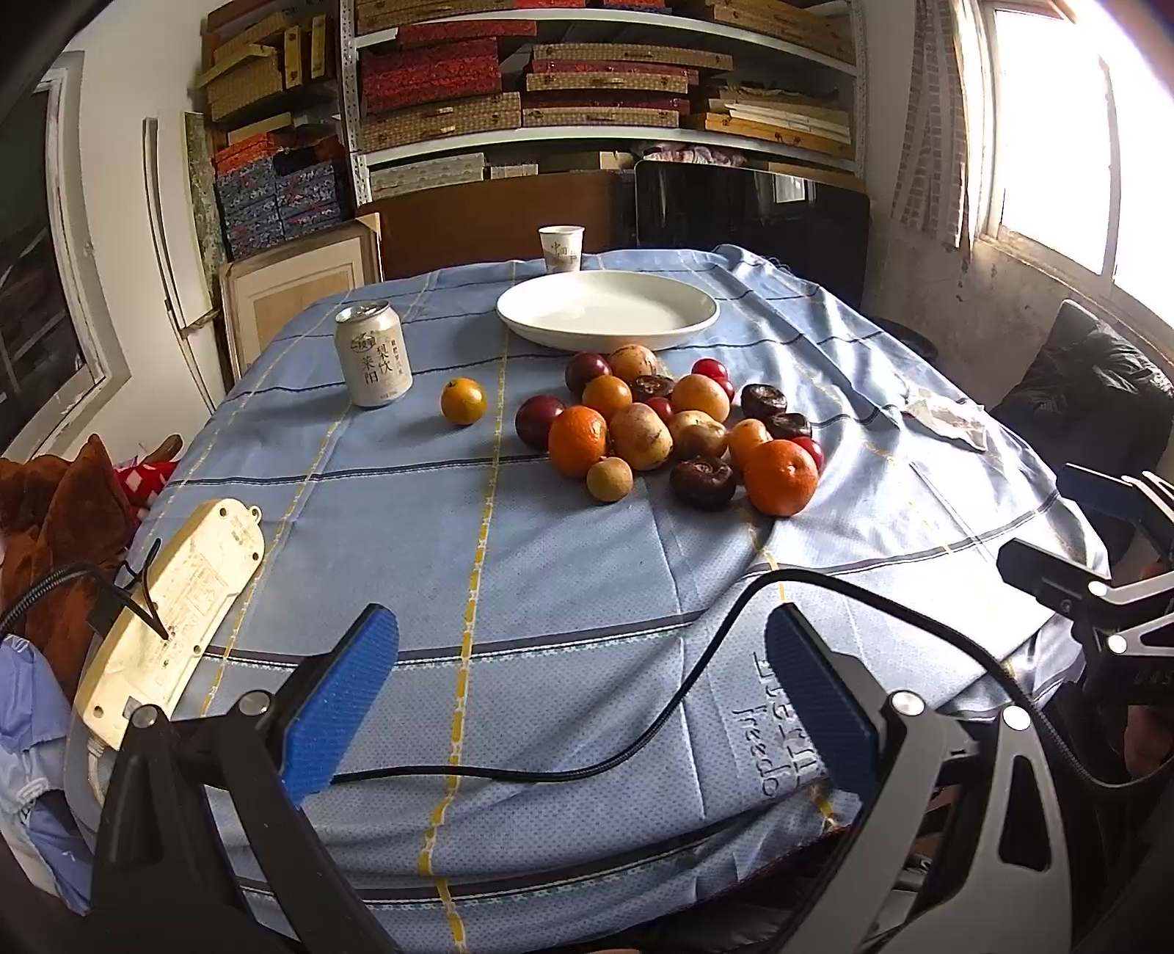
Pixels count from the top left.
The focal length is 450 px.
(1) the big orange at 577,442, width
In cm, please. Leave out the unit.
Solution: 3.7
(2) For this image, determine the depth of the paper cup at 560,240. In cm, please. Leave out the unit.
Solution: 63.1
(3) how far away is the big orange at 577,442 from the camera in this shot
In cm, please. Leave out the unit.
Solution: 28.2
(4) The big orange at 577,442 and the drink can at 368,336: distance? In cm, please. Leave out the unit.
Solution: 21.7
(5) quick check: the drink can at 368,336 or the white oval plate at 601,312 closer to cam?
Solution: drink can
